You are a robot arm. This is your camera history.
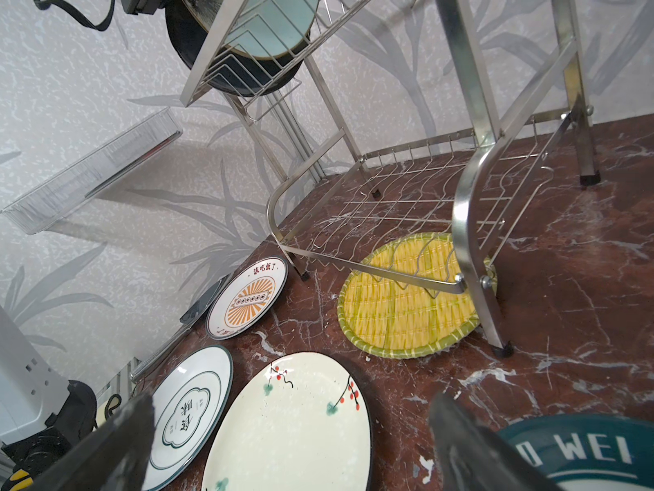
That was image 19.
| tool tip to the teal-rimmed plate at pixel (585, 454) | 204 mm. |
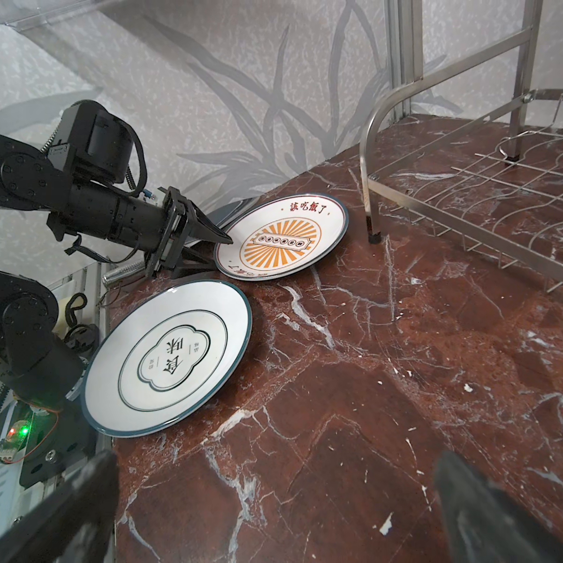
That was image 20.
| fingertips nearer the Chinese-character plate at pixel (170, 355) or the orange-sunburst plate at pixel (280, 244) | The Chinese-character plate. |
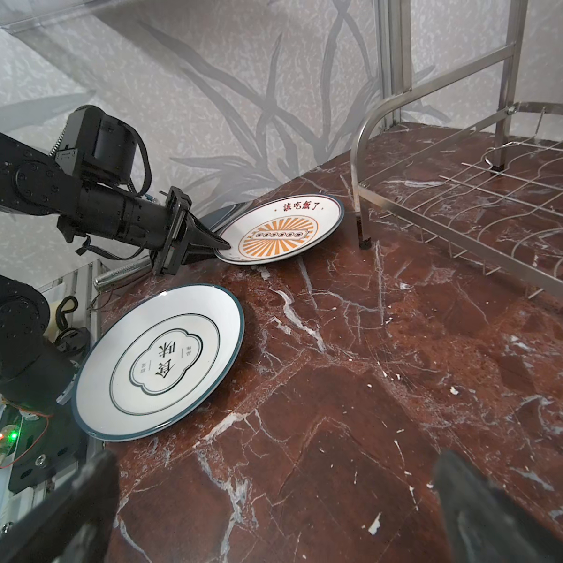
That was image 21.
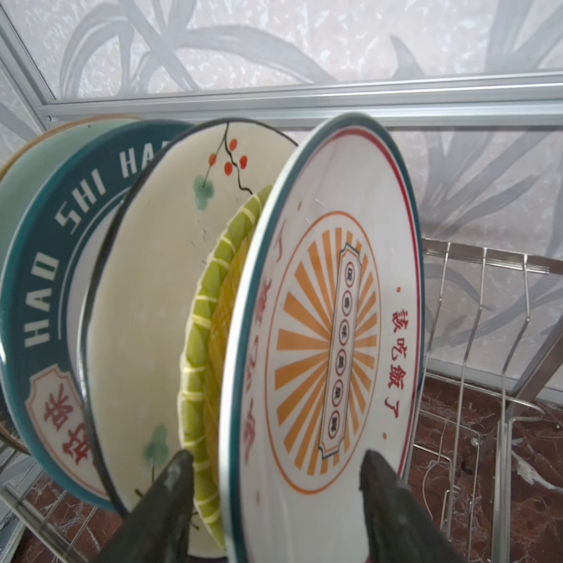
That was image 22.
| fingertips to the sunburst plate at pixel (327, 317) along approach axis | 57 mm. |
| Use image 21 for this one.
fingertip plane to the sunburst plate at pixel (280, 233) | 414 mm. |
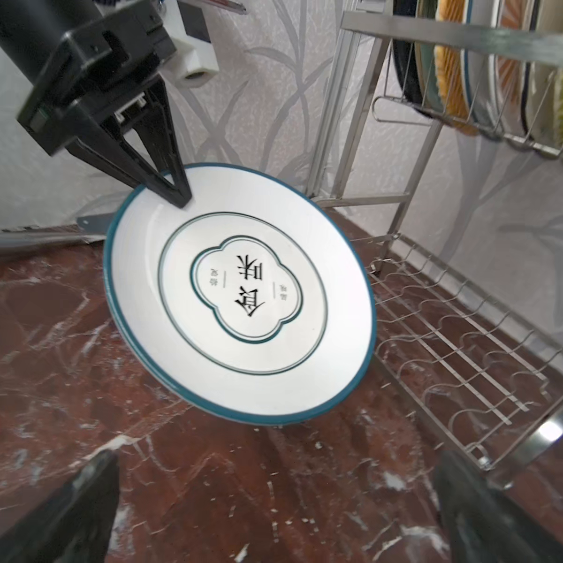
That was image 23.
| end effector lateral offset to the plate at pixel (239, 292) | Left 22 mm. |
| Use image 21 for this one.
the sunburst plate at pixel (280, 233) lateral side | Right. |
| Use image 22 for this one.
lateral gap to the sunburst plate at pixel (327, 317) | Right 26 mm. |
